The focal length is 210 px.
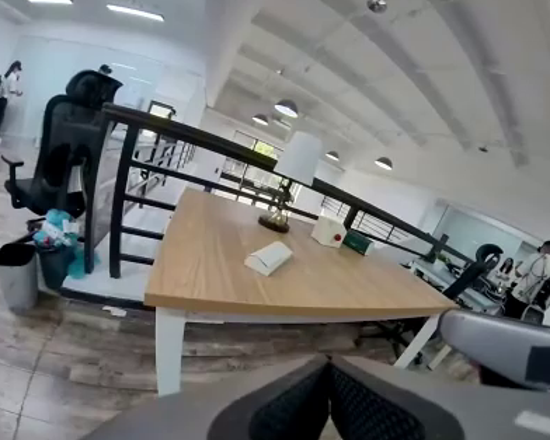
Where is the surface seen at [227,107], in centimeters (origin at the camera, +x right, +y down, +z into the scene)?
(-143.9, -329.4, 608.0)

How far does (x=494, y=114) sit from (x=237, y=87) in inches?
243.84

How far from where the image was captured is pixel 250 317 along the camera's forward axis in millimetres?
359

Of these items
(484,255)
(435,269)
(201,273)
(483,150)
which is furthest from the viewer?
(483,150)

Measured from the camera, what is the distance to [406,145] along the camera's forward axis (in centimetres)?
547.4

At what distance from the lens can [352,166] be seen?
22.311 ft

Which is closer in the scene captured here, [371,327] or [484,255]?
[484,255]

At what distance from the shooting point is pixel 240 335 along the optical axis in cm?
120.6

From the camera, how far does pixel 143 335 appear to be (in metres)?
0.975

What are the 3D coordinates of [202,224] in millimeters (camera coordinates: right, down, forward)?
(-209, 12, 620)

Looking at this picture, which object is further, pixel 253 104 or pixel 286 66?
pixel 253 104

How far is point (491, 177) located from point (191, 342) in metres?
6.317

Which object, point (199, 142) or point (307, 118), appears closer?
point (199, 142)

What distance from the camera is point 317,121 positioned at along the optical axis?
21.378 ft

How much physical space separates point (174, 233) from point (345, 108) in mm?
5952

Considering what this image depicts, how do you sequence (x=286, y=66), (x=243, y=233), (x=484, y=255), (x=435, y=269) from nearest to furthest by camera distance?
(x=243, y=233)
(x=484, y=255)
(x=435, y=269)
(x=286, y=66)

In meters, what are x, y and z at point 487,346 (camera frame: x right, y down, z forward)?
(0.108, 0.064, 0.062)

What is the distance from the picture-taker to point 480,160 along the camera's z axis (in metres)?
3.713

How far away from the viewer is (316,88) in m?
4.972

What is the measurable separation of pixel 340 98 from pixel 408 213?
3739mm

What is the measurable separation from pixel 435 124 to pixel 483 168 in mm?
1657

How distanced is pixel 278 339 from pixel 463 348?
137.5 cm

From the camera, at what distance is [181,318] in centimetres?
33.2
